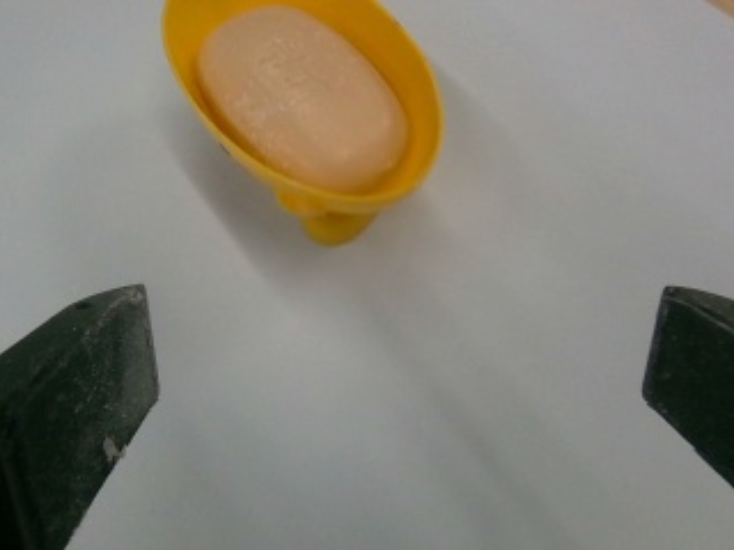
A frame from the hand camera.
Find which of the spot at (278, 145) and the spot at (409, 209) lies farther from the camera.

I think the spot at (409, 209).

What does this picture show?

The picture shows a yellow dish holding what looks like a peach-coloured bar of soap on a pale surface, with a gripper's dark fingers at either side.

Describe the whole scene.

A yellow oval dish on a short stand holds a pale peach bar that looks like soap, near the top of the view. It sits on a plain whitish surface with soft shadows. Two dark gripper fingers reach in from the left and right edges.

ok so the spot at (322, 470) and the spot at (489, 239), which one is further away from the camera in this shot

My answer is the spot at (489, 239).

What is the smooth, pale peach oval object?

It looks like a bar of soap.

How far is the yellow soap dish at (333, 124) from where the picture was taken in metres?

The depth is 0.170 meters.

